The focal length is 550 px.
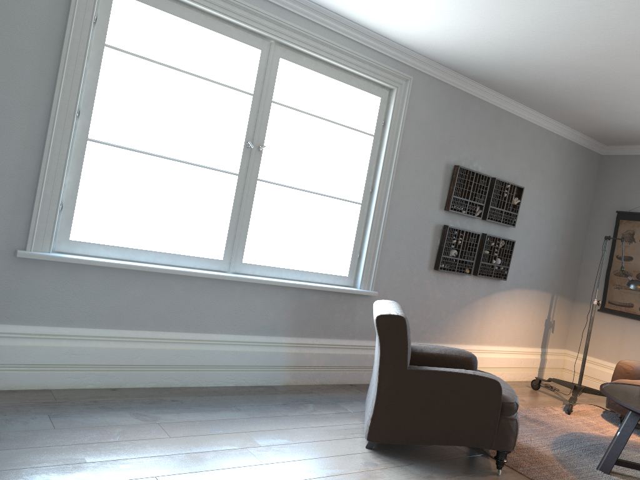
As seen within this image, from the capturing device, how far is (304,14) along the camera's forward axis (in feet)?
12.8

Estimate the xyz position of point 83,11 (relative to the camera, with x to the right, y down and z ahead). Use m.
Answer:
(-1.32, -1.25, 3.09)

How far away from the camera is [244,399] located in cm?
365

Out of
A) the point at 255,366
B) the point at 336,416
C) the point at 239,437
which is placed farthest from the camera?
the point at 255,366

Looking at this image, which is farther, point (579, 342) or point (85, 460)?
point (579, 342)

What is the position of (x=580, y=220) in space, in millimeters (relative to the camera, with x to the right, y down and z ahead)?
(2968, -176, 6319)

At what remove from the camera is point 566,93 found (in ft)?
15.7

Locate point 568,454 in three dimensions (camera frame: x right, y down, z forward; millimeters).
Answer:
(1656, 1455, 3693)

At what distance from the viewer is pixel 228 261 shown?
384 cm

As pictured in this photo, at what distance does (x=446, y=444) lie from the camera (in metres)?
3.11

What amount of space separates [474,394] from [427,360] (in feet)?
2.18

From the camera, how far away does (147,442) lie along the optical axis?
272 centimetres

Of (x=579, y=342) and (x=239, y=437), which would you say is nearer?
(x=239, y=437)

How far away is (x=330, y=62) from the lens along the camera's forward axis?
4117 millimetres

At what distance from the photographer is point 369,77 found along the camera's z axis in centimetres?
433

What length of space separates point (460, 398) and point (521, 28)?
2.41 m

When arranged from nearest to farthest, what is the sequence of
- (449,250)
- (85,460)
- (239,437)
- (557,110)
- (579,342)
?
(85,460) → (239,437) → (449,250) → (557,110) → (579,342)

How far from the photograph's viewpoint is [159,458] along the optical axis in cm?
258

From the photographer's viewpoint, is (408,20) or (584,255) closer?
(408,20)

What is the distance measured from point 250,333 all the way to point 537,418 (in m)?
2.35

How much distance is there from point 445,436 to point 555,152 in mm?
3873

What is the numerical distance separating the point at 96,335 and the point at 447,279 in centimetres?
311

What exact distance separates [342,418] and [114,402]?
1421mm
